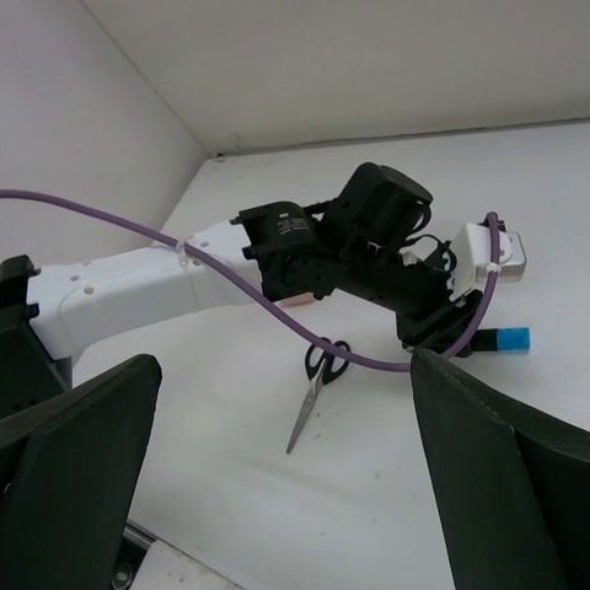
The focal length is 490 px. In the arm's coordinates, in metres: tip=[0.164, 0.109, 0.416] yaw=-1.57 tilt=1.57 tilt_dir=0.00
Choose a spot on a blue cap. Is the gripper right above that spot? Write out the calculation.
Blue cap: pixel (510, 338)
Where the gripper would land: (502, 580)
Gap right in the picture ≈ 0.069 m
Gap up in the picture ≈ 0.221 m
Picture right, in the arm's axes = (cos(yaw), sin(yaw)) = (cos(-1.57), sin(-1.57)) = (0.001, -1.000)
Picture up, in the arm's axes = (-sin(yaw), cos(yaw)) = (1.000, 0.001)
Move = gap right × picture right + gap up × picture up = 0.069 × (0.001, -1.000) + 0.221 × (1.000, 0.001) = (0.221, -0.069) m
New position = tip + move = (0.164, 0.109) + (0.221, -0.069) = (0.385, 0.040) m
Distance to move = √(0.221² + (-0.069)²) = 0.232 m
Lined up (within 0.02 m)? 0.232 ≥ 0.02, so no
